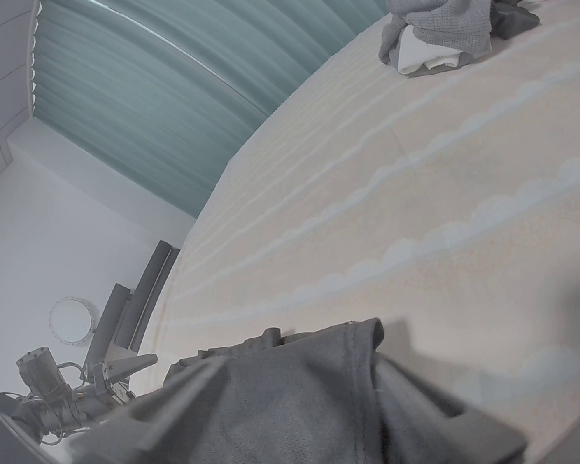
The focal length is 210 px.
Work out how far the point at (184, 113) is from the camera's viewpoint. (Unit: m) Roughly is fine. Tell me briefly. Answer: Seen from the camera, the point at (184, 113) lies at a depth of 1.49 meters.
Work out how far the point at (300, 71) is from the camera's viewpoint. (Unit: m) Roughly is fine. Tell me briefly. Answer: Seen from the camera, the point at (300, 71) lies at a depth of 1.17 meters.
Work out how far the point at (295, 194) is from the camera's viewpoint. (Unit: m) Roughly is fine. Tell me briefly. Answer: Seen from the camera, the point at (295, 194) lies at a depth of 0.28 meters.
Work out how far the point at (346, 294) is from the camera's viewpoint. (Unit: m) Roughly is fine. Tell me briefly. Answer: Seen from the camera, the point at (346, 294) lies at a depth of 0.14 meters.
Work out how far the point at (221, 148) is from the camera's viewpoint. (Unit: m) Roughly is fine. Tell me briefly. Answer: Seen from the camera, the point at (221, 148) lies at a depth of 1.73 meters.
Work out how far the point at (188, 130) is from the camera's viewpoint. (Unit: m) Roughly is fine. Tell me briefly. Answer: Seen from the camera, the point at (188, 130) lies at a depth of 1.61 meters.
